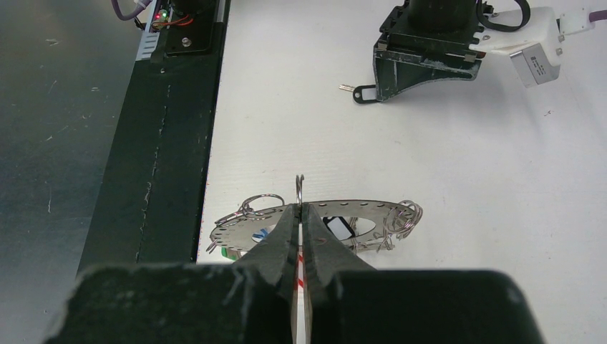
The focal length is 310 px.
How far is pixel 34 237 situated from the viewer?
0.357 m

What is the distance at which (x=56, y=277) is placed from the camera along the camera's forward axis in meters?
0.335

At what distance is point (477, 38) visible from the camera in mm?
266

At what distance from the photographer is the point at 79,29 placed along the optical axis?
495 millimetres

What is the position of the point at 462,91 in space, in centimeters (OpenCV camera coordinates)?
(19.8, -10.4, 38.5)

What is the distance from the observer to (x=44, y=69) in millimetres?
466

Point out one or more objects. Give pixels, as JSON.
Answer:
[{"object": "keyring", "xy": [372, 208]}]

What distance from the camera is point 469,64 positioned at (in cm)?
27.7

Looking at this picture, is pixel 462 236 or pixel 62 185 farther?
pixel 62 185

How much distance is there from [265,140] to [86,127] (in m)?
0.250

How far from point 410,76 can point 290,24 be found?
221 mm

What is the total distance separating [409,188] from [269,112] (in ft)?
0.642

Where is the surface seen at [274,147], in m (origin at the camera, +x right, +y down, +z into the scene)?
(-0.036, -0.032, 0.376)

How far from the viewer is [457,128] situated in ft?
1.197

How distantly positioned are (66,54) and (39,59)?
0.138 ft

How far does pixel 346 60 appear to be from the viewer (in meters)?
0.421

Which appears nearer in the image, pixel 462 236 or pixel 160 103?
pixel 462 236

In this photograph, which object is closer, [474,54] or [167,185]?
[474,54]
